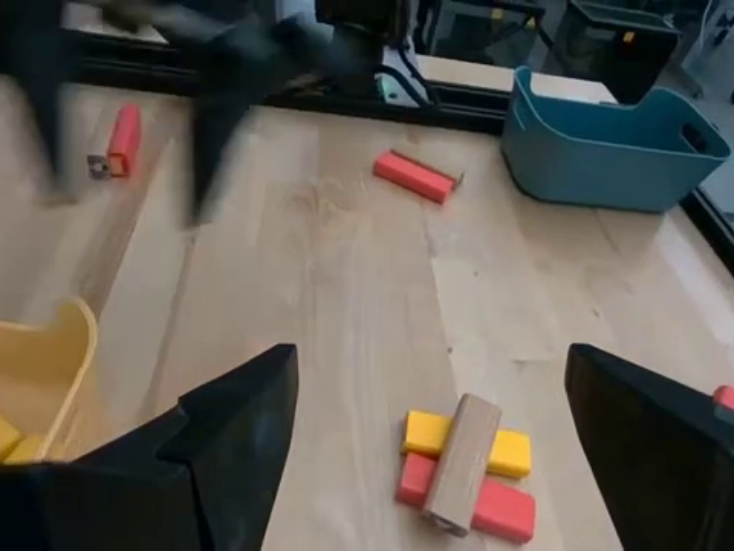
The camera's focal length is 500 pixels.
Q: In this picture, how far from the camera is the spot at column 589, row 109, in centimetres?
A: around 56.2 centimetres
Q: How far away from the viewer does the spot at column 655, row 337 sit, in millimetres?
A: around 393 millimetres
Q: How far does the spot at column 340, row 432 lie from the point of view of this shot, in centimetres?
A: around 29.7 centimetres
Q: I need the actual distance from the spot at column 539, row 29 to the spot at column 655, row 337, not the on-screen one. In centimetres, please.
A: around 216.5 centimetres
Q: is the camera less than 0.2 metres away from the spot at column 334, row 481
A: no
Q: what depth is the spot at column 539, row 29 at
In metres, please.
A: around 2.162 metres
